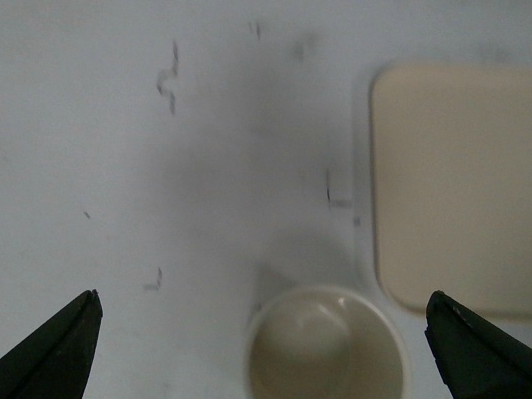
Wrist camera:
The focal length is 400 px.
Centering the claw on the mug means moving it seven centimetres to the right and seventeen centimetres down.
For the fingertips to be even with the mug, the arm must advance twelve centimetres.
